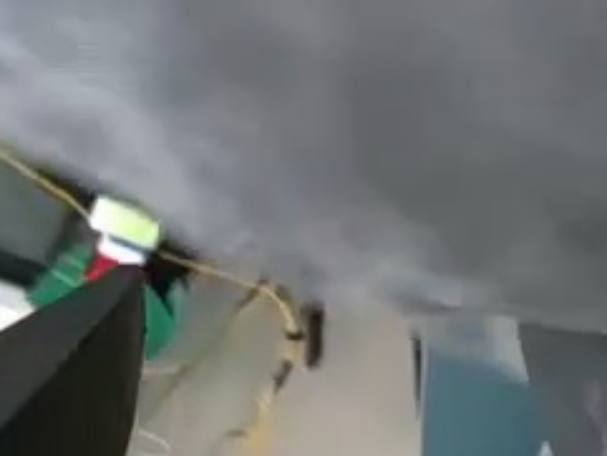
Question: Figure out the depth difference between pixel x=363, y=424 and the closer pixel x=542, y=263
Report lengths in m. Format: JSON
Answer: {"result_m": 2.72}

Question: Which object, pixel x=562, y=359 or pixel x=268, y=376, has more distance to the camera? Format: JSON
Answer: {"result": "pixel x=268, y=376"}

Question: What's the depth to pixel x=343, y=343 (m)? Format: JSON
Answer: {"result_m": 3.16}

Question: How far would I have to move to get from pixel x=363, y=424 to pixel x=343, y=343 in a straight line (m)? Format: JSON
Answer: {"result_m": 0.42}

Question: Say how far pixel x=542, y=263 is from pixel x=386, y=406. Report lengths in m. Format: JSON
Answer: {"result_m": 2.71}

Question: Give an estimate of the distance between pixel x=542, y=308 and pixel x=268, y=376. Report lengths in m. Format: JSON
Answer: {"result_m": 3.68}

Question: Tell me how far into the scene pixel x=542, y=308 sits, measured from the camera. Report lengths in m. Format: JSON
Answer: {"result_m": 0.08}

